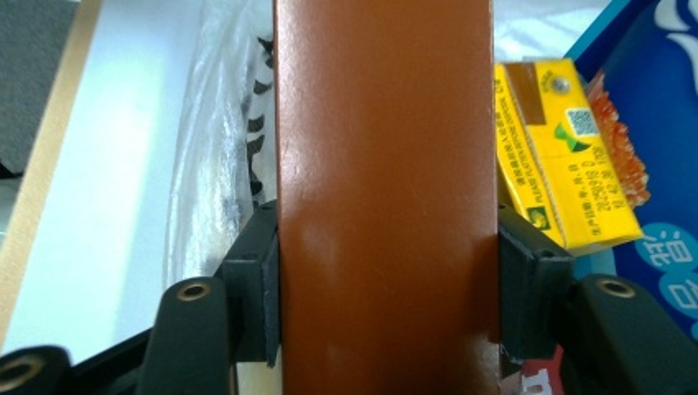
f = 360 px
Relative to the camera, the surface at (65,280) sits at a depth of 173 millimeters.
In camera coordinates, the surface at (442,25) has a depth of 78 millimeters.
From where the picture was taken, the surface at (165,48) is about 222 millimeters away.
Measured from the camera, the closer of the surface at (186,185) and the surface at (318,325) is the surface at (318,325).
The direct distance between the surface at (692,199) and the surface at (186,185) works out to 205 millimeters.
Straight-line distance, the surface at (442,25) to the surface at (165,48): 205 millimeters.
The Euclidean distance from the surface at (318,325) to the surface at (539,152) measures 80 millimeters.
In this image, the depth of the surface at (692,199) is roughly 103 millimeters.
